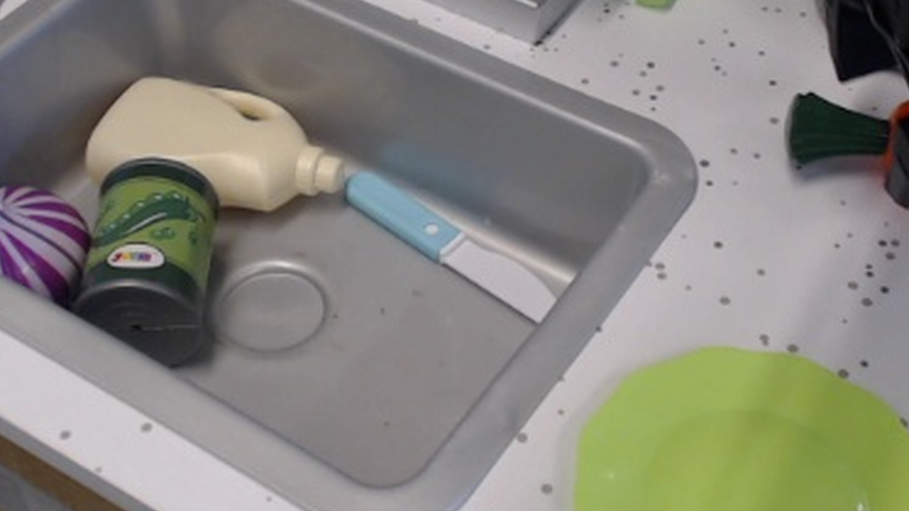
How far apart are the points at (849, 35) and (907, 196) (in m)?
0.058
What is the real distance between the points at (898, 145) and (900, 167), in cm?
0.8
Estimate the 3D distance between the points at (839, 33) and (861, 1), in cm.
1.6
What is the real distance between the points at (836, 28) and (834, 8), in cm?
0.8
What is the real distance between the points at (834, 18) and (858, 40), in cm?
1.2
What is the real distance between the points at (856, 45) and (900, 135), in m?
0.059
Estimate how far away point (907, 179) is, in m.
0.430
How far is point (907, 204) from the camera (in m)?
0.448
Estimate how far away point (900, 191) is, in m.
0.446
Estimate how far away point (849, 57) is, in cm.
48.0
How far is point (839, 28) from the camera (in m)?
0.465
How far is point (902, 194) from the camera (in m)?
0.444
